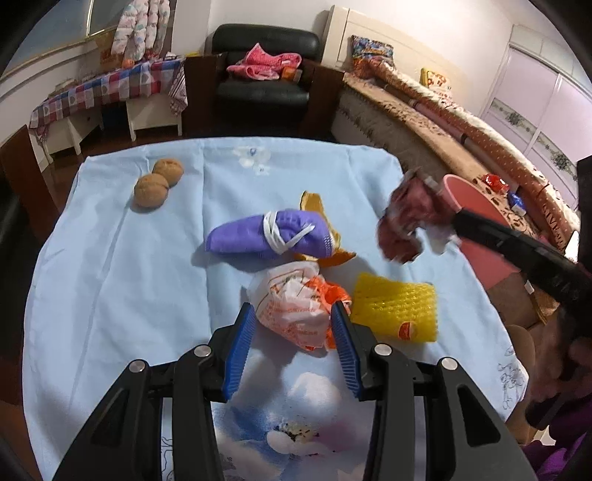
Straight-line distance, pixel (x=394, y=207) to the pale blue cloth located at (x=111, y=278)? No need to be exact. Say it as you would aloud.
Twenty-three centimetres
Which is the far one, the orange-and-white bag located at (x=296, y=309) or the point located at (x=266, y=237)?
The point located at (x=266, y=237)
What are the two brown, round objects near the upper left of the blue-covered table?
They look like two walnuts in their shells.
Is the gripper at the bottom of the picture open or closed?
It is open.
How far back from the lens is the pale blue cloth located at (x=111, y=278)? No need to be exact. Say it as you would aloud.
Fifteen centimetres
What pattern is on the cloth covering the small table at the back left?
It has a checked plaid pattern.
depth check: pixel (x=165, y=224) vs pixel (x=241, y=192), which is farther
Pixel (x=241, y=192)
